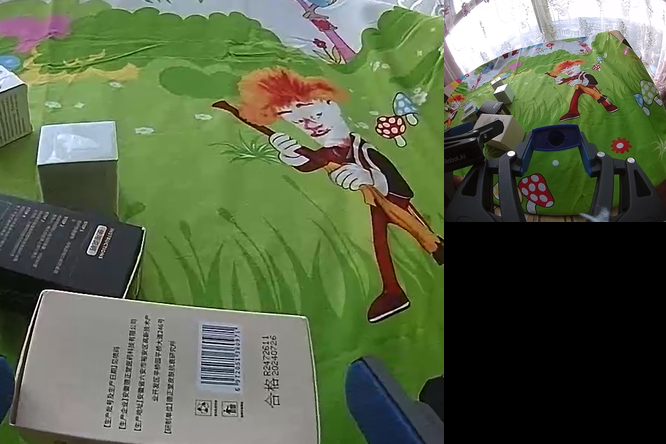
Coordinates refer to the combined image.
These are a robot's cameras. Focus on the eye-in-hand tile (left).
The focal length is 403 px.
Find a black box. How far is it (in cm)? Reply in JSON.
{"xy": [49, 255], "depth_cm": 15.6}
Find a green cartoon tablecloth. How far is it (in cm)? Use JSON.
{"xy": [251, 213], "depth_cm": 24.2}
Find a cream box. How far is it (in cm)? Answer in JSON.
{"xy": [169, 379], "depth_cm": 12.0}
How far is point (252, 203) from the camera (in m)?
0.247
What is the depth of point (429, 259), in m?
0.238
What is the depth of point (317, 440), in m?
0.111
